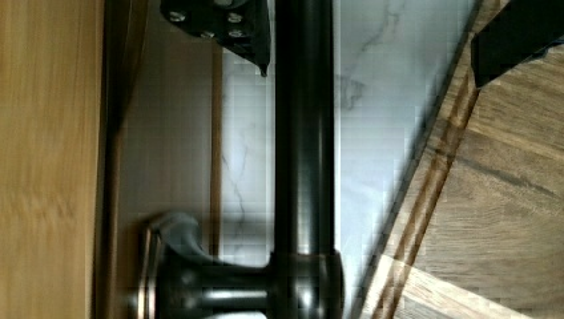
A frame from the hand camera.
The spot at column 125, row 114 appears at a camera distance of 11.4 cm.
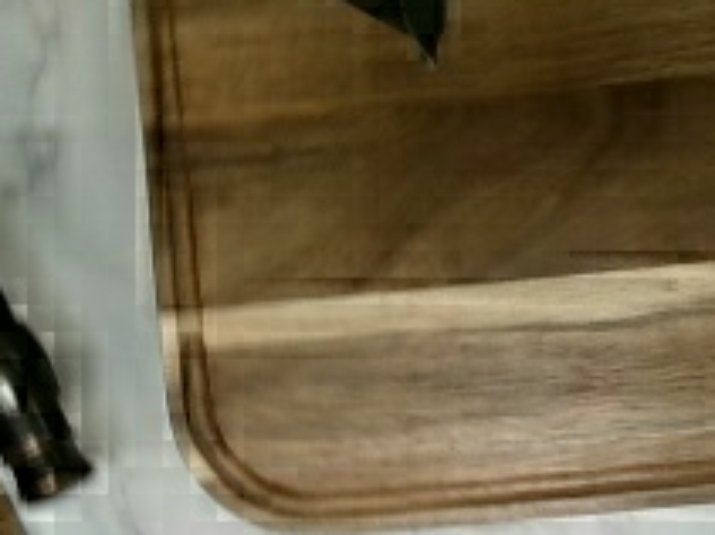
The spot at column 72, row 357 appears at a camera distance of 42.4 cm.
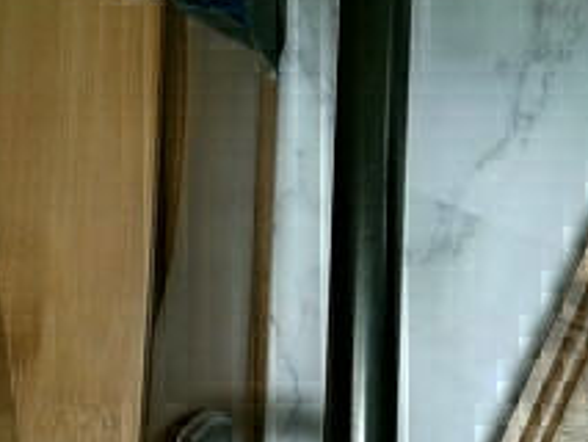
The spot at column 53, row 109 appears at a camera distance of 21.2 cm.
